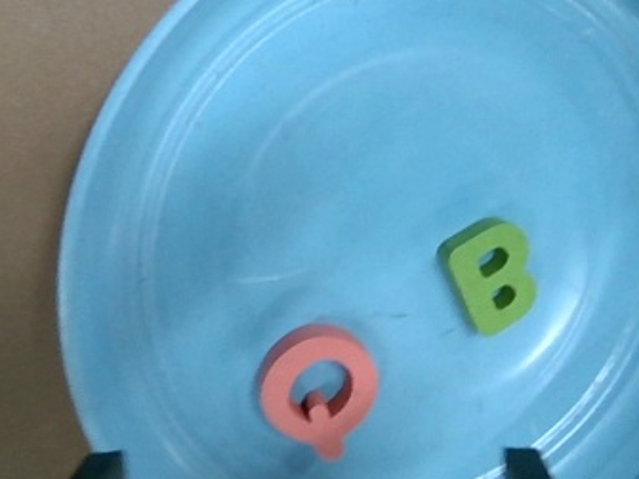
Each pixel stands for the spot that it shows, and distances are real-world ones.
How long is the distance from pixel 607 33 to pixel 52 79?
0.480ft

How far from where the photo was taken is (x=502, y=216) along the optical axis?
0.700 feet

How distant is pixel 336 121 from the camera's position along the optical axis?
0.19 metres

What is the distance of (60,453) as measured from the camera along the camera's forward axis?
0.20m

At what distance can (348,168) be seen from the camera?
0.20m

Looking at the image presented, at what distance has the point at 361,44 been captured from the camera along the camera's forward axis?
0.618ft

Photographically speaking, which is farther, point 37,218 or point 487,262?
point 487,262

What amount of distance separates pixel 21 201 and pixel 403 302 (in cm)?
10.4

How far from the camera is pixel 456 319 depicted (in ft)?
0.71

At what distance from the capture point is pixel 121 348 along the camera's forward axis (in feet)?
0.59

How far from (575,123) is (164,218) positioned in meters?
0.12

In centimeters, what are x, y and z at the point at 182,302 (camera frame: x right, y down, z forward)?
(-3.5, 1.6, 19.3)

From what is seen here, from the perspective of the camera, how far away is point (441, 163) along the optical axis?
0.20m

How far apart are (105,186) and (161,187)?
0.02 m

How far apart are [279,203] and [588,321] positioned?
10.8 centimetres

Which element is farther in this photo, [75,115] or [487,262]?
[487,262]

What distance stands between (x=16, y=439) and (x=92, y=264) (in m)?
0.06

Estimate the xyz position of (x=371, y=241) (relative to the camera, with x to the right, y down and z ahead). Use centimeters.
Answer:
(1.4, 0.0, 20.5)

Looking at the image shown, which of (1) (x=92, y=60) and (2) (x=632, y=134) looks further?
(2) (x=632, y=134)

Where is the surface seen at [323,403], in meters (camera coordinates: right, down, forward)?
(0.001, 0.045, 0.207)

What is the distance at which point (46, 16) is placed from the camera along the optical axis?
171 millimetres
